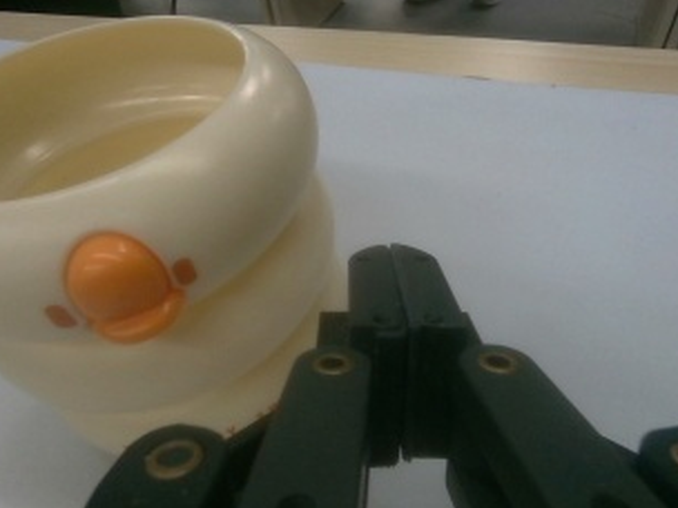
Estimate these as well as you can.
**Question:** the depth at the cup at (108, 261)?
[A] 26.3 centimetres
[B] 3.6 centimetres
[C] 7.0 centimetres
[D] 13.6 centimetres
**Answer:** [C]

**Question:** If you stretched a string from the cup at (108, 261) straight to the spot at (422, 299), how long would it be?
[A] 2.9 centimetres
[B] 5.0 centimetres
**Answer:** [B]

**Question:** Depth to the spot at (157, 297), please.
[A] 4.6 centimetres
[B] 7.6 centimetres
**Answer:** [B]

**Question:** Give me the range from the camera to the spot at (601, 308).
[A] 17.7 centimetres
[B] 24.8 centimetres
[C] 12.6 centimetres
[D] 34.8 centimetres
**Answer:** [A]

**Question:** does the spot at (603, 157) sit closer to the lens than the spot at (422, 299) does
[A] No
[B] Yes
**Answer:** [A]

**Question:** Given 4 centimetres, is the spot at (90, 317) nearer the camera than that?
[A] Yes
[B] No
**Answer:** [B]

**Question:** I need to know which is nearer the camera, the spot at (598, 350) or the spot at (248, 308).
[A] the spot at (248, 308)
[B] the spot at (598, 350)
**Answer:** [A]

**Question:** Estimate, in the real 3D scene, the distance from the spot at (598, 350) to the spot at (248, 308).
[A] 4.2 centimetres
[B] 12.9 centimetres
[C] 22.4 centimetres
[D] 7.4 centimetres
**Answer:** [B]

